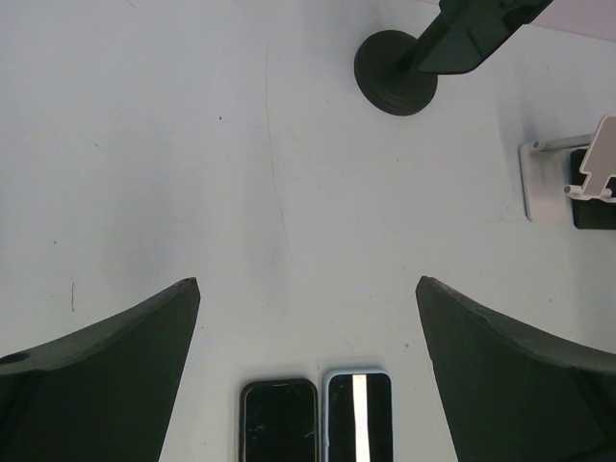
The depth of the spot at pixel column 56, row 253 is 34 centimetres.
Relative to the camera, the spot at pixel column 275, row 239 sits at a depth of 40 centimetres.
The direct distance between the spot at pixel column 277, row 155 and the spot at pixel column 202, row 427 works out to 28 centimetres.
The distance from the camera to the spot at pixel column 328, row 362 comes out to 39 centimetres.
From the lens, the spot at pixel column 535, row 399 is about 7 centimetres away.
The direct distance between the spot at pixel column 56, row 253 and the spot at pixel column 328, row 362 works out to 28 centimetres.
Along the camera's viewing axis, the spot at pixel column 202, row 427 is 34 centimetres out.
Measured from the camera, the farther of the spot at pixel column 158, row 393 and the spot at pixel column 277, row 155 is the spot at pixel column 277, row 155.
